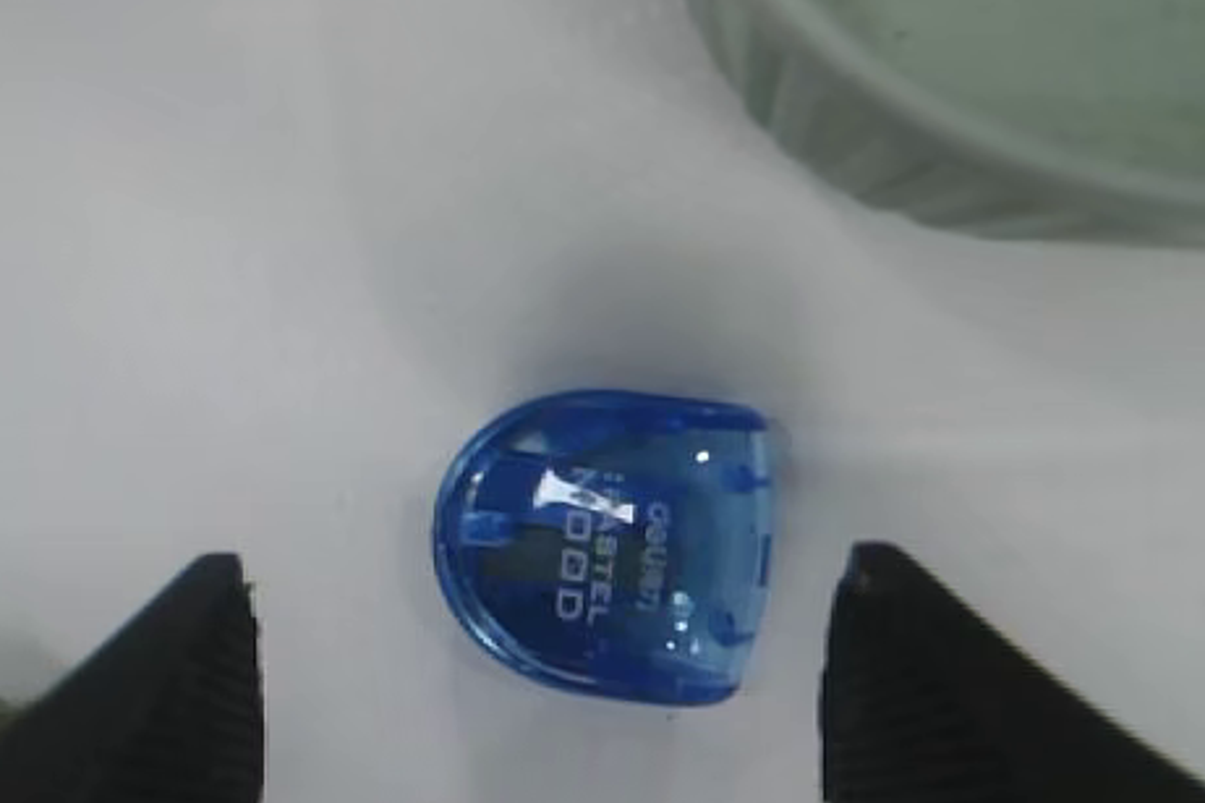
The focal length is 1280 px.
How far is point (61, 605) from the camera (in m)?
0.174
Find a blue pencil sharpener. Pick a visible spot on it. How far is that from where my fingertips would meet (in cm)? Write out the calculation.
Where the fingertips would meet: at (534, 586), depth ≈ 12.1 cm
Blue pencil sharpener: at (602, 537), depth ≈ 15.1 cm
Forward = object depth - fingertip depth = 15.1 - 12.1 = 3.0 cm
Right of the fingertips ≈ 0.8 cm
Down from the fingertips ≈ 0.1 cm
Straight-line distance = √(forward² + right² + down²) = √(3.0² + 0.8² + 0.1²) = 3.1 cm
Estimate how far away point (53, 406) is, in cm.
17.6
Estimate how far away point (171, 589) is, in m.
0.102
